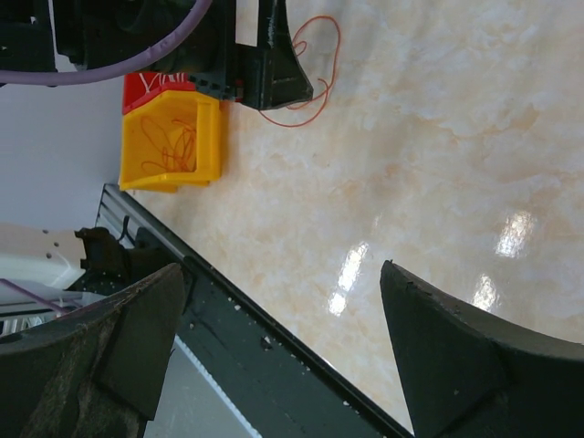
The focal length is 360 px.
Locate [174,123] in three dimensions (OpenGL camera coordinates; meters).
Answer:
(-0.185, 0.156, -0.564)

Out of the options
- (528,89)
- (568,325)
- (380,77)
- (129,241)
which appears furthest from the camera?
(129,241)

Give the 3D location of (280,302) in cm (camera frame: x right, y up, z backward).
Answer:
(-1.3, -9.5, -42.4)

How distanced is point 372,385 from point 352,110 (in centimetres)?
27.4

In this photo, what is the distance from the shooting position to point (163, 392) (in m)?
0.575

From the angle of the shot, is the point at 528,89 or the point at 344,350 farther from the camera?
the point at 344,350

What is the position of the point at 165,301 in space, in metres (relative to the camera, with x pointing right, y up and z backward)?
(-0.044, -0.028, -0.124)

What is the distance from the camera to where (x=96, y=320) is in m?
0.084

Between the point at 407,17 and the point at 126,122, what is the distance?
1.411ft

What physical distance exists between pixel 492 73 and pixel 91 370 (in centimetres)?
32.7

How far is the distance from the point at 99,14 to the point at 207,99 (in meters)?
0.249

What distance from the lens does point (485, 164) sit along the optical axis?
0.284 m

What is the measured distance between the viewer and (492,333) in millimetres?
79

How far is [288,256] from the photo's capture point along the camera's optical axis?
419mm

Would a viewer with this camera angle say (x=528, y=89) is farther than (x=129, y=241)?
No

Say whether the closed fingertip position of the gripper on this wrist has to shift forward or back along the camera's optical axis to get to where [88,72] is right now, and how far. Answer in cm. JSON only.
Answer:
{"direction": "forward", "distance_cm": 6.8}

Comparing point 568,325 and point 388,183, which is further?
point 388,183

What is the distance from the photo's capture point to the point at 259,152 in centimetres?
46.1

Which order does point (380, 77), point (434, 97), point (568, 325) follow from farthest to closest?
1. point (380, 77)
2. point (434, 97)
3. point (568, 325)

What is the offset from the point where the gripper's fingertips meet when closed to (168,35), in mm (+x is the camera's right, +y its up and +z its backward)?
(-81, 149, -95)

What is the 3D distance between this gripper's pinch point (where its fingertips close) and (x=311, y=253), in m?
0.250

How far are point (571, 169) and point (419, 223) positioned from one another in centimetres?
11.5

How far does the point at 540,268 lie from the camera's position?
0.256 meters

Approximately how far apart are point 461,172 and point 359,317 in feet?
0.542

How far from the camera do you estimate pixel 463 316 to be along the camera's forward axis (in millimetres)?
91

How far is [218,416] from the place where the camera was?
0.483m

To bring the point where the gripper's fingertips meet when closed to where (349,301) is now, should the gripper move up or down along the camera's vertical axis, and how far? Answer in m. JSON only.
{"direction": "down", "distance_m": 0.060}
